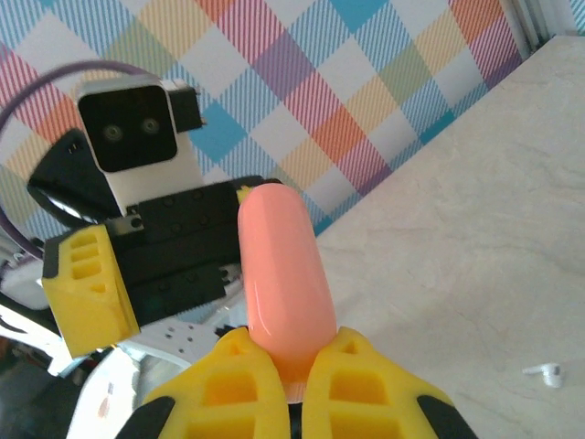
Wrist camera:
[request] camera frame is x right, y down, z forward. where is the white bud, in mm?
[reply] (257, 151, 351)
